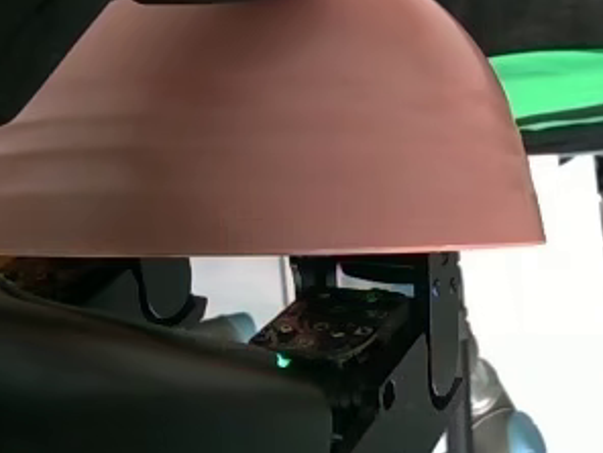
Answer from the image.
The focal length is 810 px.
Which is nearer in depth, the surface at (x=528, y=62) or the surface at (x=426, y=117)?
the surface at (x=426, y=117)

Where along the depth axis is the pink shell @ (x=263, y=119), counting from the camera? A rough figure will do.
0.11 m

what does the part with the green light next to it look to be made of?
dark plastic or metal, with a circuit board

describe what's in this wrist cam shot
A big upside-down pinkish bowl-like shape fills the top of the view, with black gripper or robot parts and a small green light below it, and a bright white background with some green at the right.

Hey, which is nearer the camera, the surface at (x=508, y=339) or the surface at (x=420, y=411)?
the surface at (x=420, y=411)

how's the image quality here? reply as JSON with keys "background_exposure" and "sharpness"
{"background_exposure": "overexposed", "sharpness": "soft"}

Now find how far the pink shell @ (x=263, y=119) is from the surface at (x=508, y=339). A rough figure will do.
2.04 m

